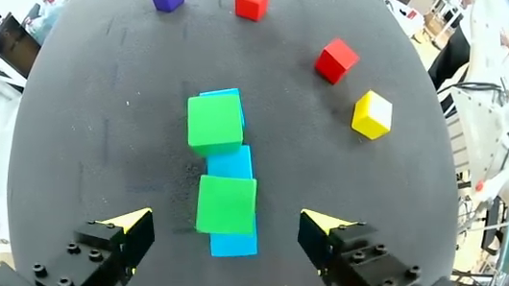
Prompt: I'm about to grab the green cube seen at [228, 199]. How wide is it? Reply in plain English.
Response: Maybe 0.030 m.

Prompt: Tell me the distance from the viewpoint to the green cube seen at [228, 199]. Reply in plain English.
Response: 0.101 m from the camera.

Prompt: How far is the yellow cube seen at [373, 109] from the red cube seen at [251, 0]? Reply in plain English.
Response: About 0.170 m.

